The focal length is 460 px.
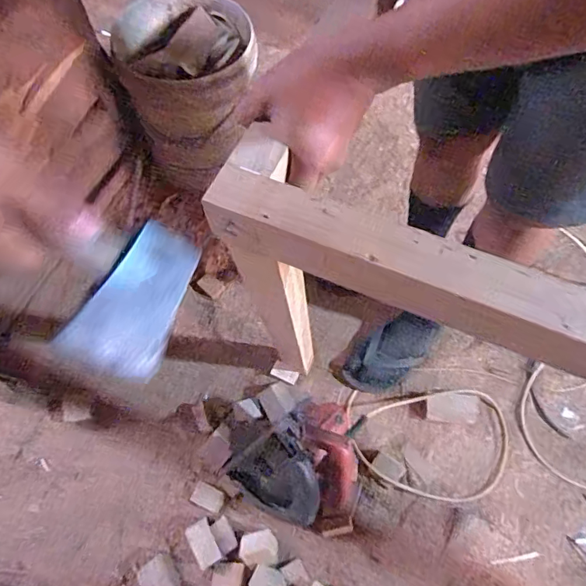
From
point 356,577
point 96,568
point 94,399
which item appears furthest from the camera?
point 94,399

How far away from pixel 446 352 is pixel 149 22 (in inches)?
40.51

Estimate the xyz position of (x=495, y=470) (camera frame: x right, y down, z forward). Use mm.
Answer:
(383, 336, 881)

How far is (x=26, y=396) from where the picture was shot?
98.0 cm

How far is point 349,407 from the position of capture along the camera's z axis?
953mm

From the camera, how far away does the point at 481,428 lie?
0.932 meters

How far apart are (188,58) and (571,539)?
1278mm

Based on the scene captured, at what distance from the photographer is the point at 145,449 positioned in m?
0.968

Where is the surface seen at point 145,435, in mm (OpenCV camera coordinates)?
(-311, 301, 981)

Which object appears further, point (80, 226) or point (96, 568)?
point (80, 226)

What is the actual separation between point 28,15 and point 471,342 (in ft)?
3.491

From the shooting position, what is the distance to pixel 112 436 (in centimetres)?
98.5

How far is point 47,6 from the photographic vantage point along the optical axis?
0.835 metres

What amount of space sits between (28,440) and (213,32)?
1.027 metres

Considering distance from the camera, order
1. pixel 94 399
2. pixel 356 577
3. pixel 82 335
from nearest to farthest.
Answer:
pixel 82 335 < pixel 356 577 < pixel 94 399

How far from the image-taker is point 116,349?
317mm

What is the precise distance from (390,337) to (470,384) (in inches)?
7.57

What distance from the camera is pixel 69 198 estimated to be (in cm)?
105.3

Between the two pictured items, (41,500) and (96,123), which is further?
(96,123)

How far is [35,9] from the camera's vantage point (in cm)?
81.6

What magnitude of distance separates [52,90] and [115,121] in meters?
0.194

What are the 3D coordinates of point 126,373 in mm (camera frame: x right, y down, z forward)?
(-115, 55, 321)

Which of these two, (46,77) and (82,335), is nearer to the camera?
(82,335)
